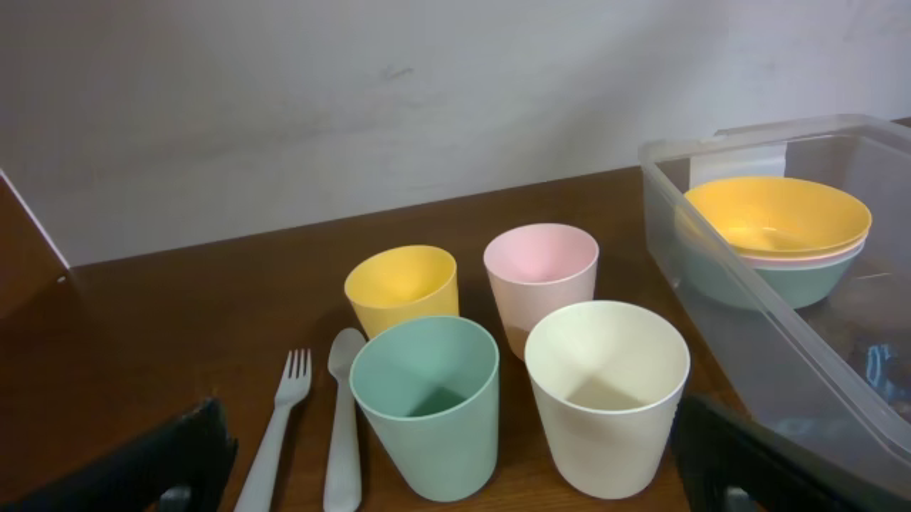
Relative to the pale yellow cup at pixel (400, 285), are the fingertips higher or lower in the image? Lower.
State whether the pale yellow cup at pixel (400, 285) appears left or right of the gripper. Left.
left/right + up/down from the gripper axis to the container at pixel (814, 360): Right: 15.0 cm and down: 5.0 cm.
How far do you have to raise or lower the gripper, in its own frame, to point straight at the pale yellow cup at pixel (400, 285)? Down: 10.1 cm.
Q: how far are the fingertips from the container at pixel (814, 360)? About 17.8 cm.
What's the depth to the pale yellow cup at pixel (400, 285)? About 35.2 cm.
